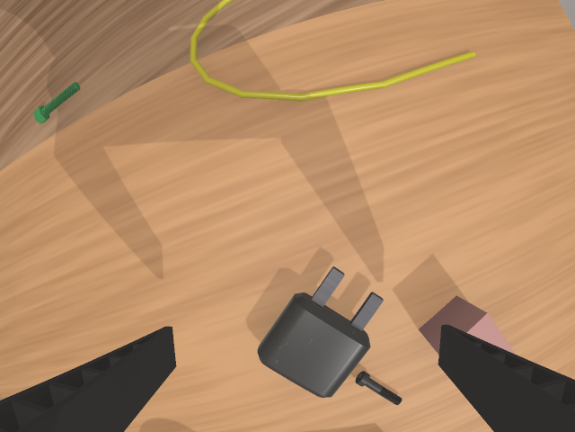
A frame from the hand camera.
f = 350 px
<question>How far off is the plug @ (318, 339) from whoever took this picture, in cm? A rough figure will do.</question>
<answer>15 centimetres</answer>
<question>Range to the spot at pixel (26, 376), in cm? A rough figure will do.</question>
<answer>18 centimetres</answer>
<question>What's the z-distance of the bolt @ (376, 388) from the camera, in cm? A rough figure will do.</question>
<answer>16 centimetres</answer>
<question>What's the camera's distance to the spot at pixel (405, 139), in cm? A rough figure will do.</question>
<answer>17 centimetres</answer>
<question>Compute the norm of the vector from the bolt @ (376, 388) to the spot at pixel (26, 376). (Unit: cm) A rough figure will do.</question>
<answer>23 centimetres</answer>
